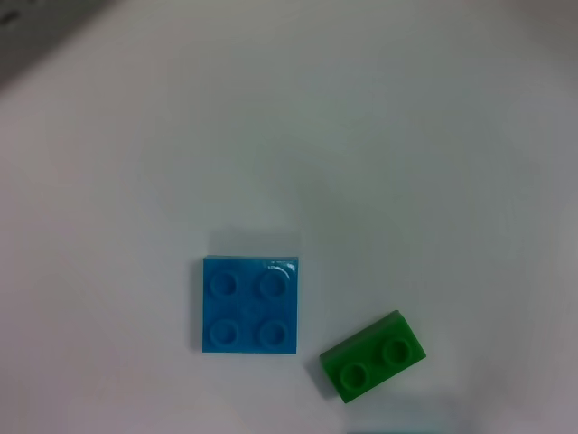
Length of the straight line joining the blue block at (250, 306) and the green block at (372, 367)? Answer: about 4.4 cm
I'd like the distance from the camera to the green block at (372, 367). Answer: about 17.9 cm
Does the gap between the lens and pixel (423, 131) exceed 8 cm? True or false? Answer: true
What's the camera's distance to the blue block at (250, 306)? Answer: about 18.0 cm
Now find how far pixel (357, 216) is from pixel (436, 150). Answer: about 3.4 cm
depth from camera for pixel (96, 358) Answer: about 18.8 cm
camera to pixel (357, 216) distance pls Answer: about 18.5 cm
